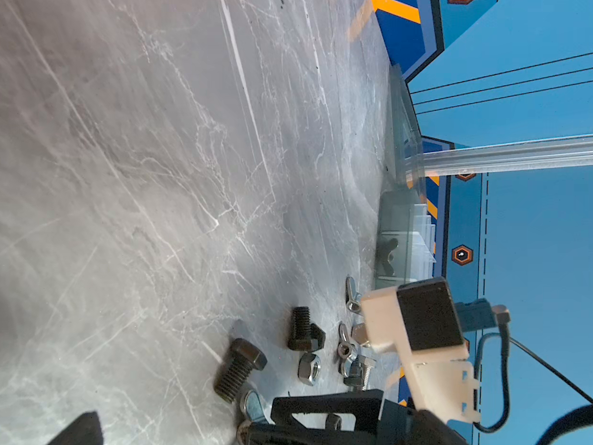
Operator: With the black screw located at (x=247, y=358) as the destination, does the silver nut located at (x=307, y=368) travel closer to the camera or farther from the camera?
Robot: Closer
Operator: Based on the image, should the gripper go right or left to steer clear of the silver nut?
Robot: Left
Operator: Would a straight approach by the gripper come within 30 millimeters of the black screw? Answer yes or no.
Robot: No
